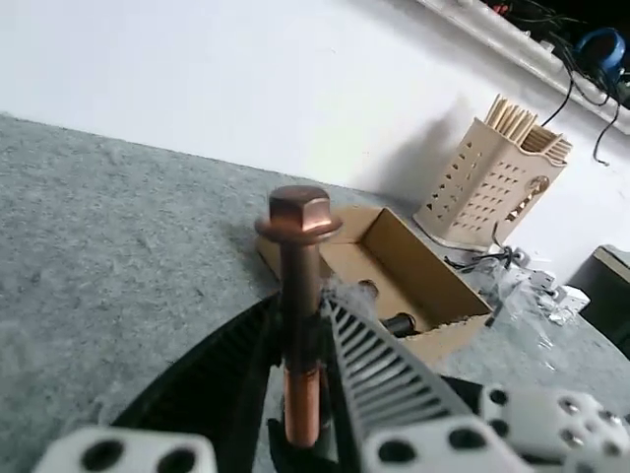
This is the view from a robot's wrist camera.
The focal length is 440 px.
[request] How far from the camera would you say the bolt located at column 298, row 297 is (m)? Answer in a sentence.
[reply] The camera is separated from the bolt located at column 298, row 297 by 0.108 meters.
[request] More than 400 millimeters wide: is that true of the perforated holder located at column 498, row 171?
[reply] nope
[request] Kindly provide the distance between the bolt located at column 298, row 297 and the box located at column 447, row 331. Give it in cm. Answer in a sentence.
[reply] The straight-line distance between the bolt located at column 298, row 297 and the box located at column 447, row 331 is 26.3 centimeters.
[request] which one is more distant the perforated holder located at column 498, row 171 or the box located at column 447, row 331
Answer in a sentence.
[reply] Between the perforated holder located at column 498, row 171 and the box located at column 447, row 331, the object deeper in the scene is the perforated holder.
